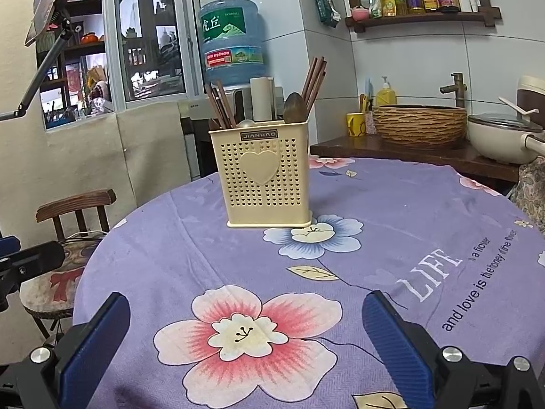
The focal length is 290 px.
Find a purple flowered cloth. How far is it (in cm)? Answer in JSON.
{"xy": [246, 384], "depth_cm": 18.6}
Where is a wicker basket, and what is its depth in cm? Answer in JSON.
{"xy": [411, 125], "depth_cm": 81.2}
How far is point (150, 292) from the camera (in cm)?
31.8
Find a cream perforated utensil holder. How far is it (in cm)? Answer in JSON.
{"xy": [262, 161], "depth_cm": 40.8}
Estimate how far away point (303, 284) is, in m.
0.30
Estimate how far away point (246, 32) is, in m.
1.03
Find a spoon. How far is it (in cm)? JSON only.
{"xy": [296, 113], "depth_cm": 39.7}
